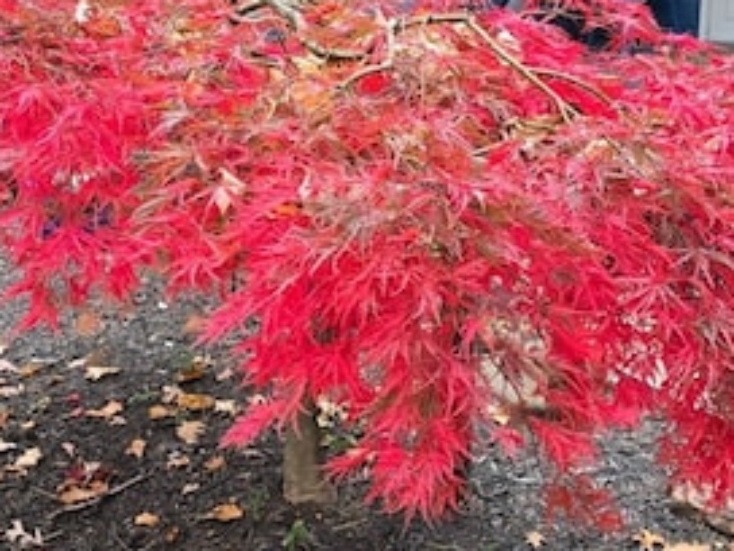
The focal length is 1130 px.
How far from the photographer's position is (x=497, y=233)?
4.81ft

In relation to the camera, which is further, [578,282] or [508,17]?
[508,17]

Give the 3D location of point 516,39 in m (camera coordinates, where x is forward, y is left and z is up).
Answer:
(2.21, -0.29, 0.46)

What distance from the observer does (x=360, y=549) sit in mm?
2795

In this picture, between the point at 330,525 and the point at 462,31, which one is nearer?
the point at 462,31

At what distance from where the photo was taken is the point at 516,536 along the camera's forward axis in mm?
2896

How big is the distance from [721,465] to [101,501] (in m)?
1.84

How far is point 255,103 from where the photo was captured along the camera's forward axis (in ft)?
6.24

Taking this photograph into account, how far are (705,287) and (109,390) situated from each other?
249cm

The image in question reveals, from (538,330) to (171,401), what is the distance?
7.44 ft

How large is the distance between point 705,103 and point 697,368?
511mm

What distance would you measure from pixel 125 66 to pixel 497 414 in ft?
3.15

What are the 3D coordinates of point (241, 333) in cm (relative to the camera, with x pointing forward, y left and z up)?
(194, 22, -10)

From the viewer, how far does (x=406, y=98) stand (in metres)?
1.87

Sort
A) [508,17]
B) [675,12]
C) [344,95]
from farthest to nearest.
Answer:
[675,12], [508,17], [344,95]

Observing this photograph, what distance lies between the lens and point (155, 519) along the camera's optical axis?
9.62 feet

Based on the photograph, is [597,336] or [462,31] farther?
[462,31]

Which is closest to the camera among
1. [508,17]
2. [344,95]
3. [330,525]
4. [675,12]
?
[344,95]

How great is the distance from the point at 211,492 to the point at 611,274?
5.75ft

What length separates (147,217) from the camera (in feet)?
5.97

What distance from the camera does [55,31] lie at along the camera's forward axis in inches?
84.3

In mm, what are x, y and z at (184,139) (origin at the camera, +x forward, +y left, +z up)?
(1853, 302, 226)

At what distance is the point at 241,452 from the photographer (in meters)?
3.22
